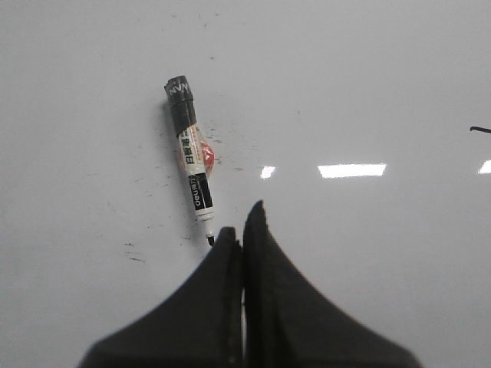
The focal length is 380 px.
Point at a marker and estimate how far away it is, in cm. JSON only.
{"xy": [179, 96], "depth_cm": 30.1}
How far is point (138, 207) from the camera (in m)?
0.322
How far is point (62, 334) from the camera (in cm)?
31.2
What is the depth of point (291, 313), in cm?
7.1
